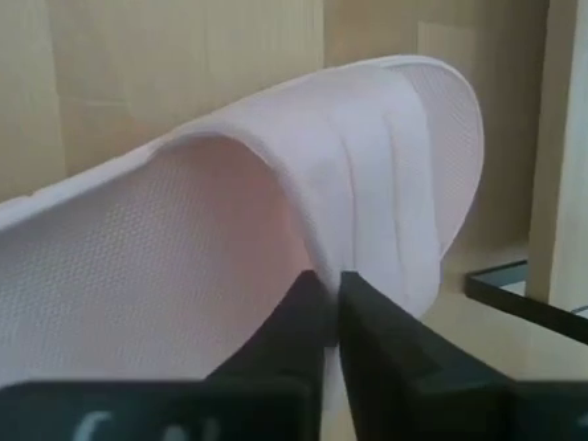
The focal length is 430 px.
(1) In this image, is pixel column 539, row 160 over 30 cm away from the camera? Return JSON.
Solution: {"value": false}
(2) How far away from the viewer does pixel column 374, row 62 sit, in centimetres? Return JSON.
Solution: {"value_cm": 15.4}
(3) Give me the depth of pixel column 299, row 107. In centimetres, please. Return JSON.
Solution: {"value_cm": 11.8}
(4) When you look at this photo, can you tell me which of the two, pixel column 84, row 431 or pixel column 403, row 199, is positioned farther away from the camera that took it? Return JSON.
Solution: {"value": "pixel column 403, row 199"}
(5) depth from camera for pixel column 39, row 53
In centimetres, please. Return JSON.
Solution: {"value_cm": 13.0}
